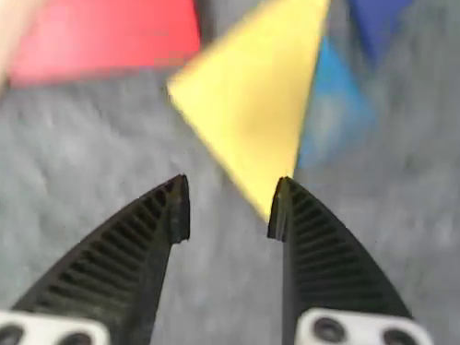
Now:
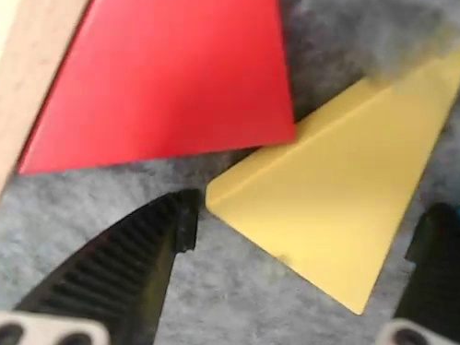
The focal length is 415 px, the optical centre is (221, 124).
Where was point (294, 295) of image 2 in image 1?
[213, 234]
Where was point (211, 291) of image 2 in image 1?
hidden
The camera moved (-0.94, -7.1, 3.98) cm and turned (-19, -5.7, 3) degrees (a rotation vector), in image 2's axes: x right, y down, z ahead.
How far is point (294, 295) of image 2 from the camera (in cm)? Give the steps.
In image 1: (213, 234)
Lens distortion: small
Without the rotation = (213, 234) rotated by (19, 5.7, -3) degrees = (256, 93)
Parallax in y = 93 - 295 = -202 px
Pixels from centre = 93 - 124 = -31 px
Depth = (focal length * move down - pixels from centre * move ahead) / parallax = (415 * (-7.1) - (-31) * 3.98) / (-202) = (-2946.5 - (-123.38)) / (-202) = -2823.12 / (-202) = 14.0 cm
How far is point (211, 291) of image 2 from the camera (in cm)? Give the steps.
In image 1: hidden, so can't triangulate
Depth by eye ~ 14.0 cm
